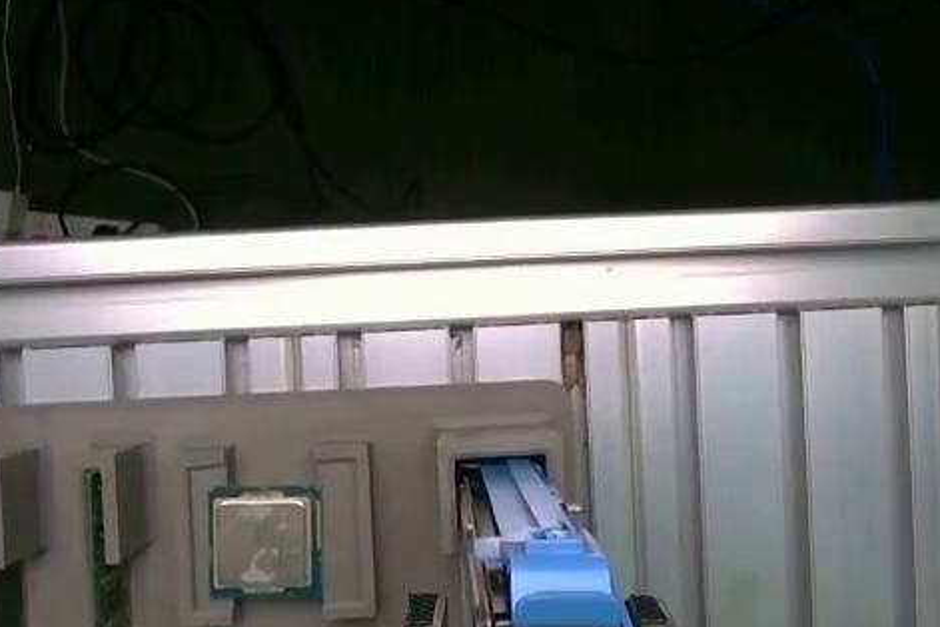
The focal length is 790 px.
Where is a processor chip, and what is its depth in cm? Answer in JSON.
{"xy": [264, 544], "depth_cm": 26.0}
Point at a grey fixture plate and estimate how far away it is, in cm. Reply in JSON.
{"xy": [400, 420], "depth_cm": 27.4}
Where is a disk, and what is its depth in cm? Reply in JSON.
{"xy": [547, 530], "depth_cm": 16.4}
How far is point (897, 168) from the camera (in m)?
1.15
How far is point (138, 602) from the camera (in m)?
0.27
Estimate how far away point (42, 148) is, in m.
1.10
